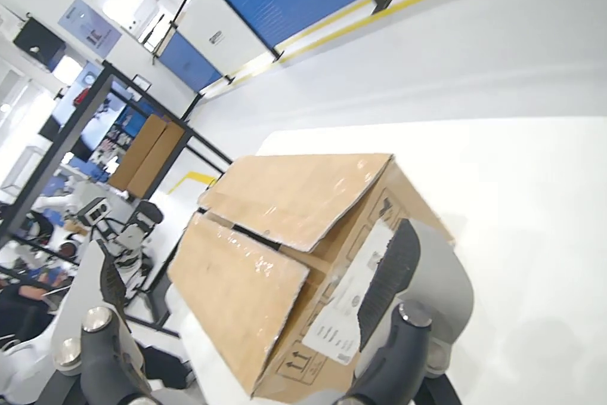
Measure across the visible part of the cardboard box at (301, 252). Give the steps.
Real span ≈ 24.5 cm
Edges: (226, 362), (369, 154)
Span in the image = √((369 − 226)² + (362 − 154)²) = 252 px
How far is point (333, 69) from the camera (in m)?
2.126
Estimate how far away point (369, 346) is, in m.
0.082
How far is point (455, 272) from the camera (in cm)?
8.1
